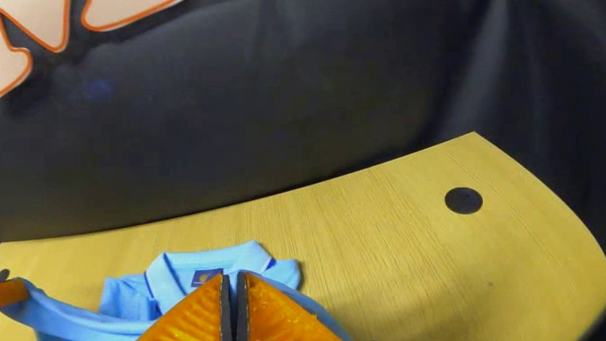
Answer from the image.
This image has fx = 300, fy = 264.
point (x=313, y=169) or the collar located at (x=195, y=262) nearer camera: the collar located at (x=195, y=262)
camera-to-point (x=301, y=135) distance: 0.393 metres
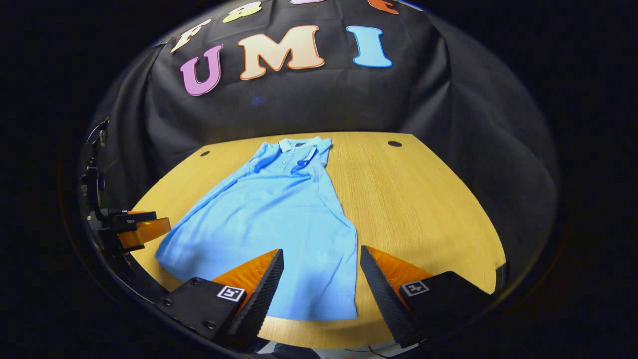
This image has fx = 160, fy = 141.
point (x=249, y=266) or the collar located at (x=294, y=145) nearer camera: point (x=249, y=266)
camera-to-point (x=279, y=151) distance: 0.505 metres
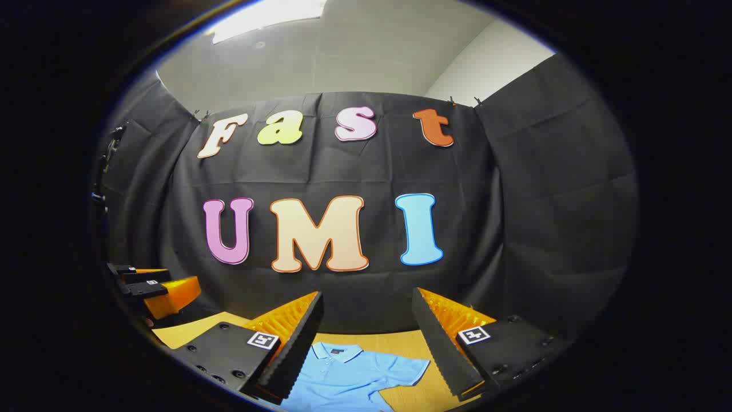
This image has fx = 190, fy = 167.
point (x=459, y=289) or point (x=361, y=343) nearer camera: point (x=361, y=343)
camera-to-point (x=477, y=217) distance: 0.695 metres
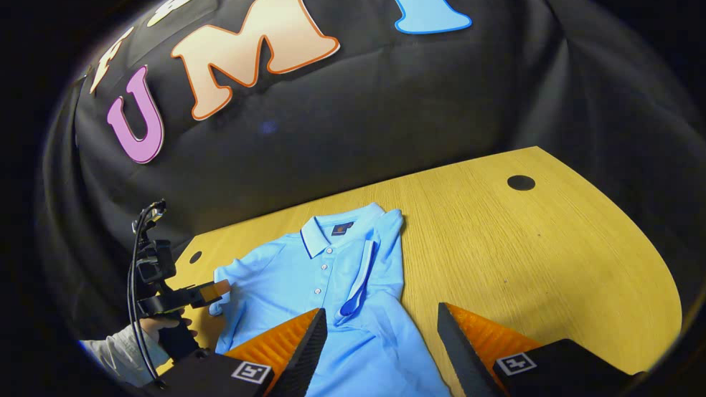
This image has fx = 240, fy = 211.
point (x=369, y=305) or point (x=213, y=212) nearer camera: point (x=369, y=305)
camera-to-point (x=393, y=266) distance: 0.291 metres
